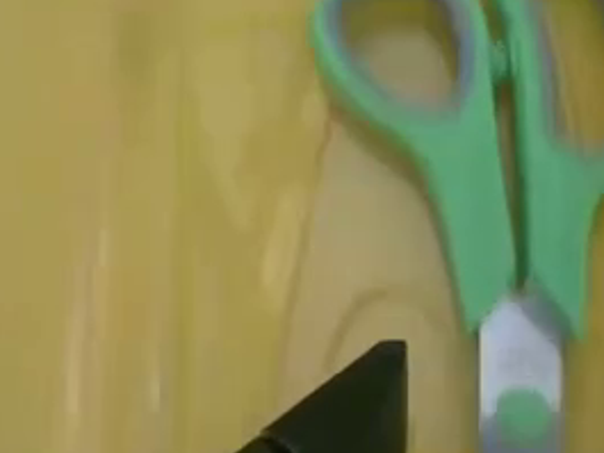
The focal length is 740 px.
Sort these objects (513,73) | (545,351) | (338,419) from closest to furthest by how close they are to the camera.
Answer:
(338,419)
(545,351)
(513,73)

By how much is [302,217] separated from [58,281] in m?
0.052

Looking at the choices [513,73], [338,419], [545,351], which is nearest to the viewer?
[338,419]

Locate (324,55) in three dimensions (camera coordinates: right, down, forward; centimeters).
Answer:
(0.6, -3.7, 16.3)

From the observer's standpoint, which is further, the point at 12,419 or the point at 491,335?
the point at 12,419

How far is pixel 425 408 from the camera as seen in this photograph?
0.140 m

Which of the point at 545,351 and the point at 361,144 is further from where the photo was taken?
the point at 361,144

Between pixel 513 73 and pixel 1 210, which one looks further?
pixel 1 210

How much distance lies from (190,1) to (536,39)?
8.4cm

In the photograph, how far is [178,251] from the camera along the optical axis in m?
0.163

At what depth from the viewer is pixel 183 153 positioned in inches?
6.71

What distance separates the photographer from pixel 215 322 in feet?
0.510

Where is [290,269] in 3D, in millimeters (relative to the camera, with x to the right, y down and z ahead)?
(-2, 9, 155)

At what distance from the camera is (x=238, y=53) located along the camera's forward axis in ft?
0.582

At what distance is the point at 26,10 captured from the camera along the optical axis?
197 millimetres

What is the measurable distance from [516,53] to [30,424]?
12.3 centimetres

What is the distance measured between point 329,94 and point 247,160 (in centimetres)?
2.3

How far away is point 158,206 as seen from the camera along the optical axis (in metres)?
0.167

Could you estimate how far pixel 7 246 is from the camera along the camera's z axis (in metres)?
0.174

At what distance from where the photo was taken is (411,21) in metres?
0.170

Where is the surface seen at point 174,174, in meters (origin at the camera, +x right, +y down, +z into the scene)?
(-0.026, -0.011, 0.169)
